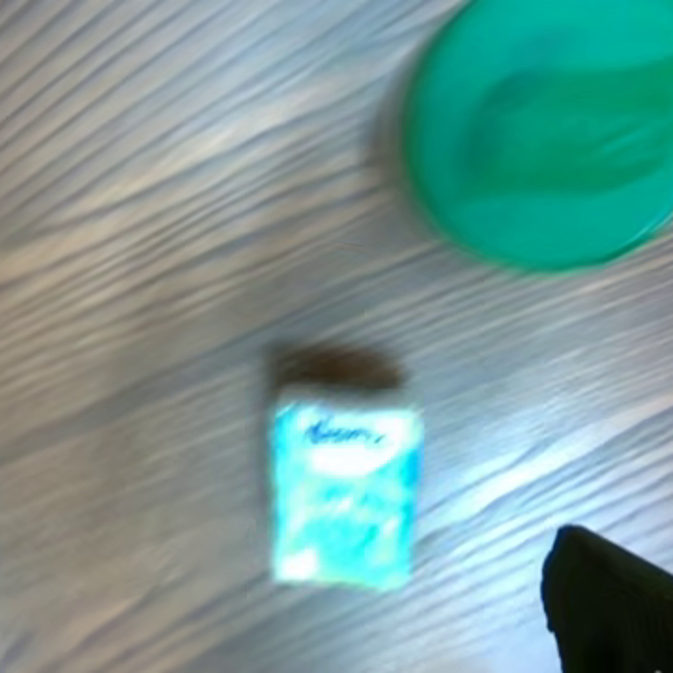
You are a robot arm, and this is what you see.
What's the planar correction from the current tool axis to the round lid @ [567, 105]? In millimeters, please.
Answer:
Right: 68 millimeters; up: 60 millimeters
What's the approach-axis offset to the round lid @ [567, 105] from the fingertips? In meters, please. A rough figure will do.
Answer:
Approx. 0.06 meters
